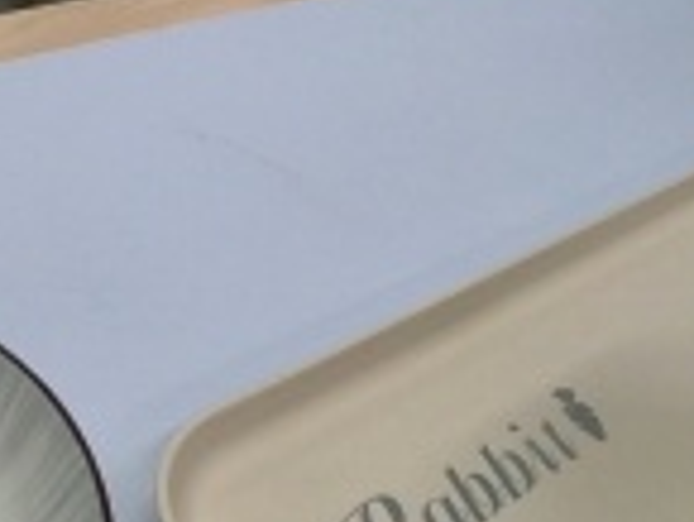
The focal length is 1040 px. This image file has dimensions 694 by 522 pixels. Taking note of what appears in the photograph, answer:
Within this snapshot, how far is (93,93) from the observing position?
0.407 metres

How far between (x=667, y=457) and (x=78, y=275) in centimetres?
16.7

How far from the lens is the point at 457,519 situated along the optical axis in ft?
0.820

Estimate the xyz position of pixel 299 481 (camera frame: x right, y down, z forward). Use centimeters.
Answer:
(-1.2, 5.2, 25.0)

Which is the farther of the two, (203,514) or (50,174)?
(50,174)

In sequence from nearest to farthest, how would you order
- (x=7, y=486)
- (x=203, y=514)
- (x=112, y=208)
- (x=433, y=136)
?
(x=7, y=486) < (x=203, y=514) < (x=112, y=208) < (x=433, y=136)

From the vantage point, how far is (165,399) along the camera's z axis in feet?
0.875

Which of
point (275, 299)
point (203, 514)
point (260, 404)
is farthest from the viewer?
point (275, 299)

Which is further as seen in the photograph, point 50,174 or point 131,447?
point 50,174

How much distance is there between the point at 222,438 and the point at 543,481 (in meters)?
0.079

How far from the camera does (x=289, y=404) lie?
0.266 m

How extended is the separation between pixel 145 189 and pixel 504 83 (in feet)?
0.648

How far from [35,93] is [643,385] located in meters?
0.245

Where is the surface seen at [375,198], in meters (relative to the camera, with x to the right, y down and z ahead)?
(0.009, -0.022, 0.373)

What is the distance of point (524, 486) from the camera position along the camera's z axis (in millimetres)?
264

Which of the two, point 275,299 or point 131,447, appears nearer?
point 131,447

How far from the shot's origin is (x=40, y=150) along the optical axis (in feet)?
1.185

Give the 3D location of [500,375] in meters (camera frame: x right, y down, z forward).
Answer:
(0.040, 0.031, 0.299)

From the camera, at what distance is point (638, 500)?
267mm

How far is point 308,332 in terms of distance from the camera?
0.993 feet

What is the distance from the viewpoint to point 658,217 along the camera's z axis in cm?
38.4

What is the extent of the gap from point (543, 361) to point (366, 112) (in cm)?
16.1

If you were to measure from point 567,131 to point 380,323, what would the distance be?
0.191m
